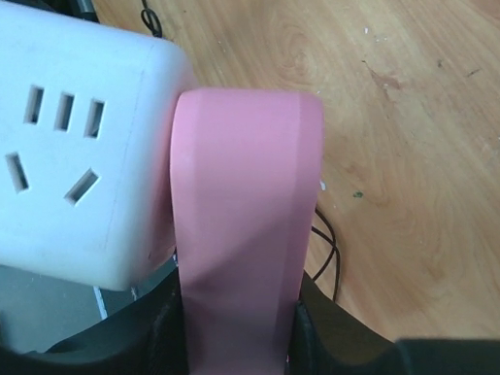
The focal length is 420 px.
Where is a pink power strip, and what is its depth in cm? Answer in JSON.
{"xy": [247, 132], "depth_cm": 8.1}
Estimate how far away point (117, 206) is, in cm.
8.7
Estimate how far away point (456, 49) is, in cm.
21.7
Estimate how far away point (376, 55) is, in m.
0.245
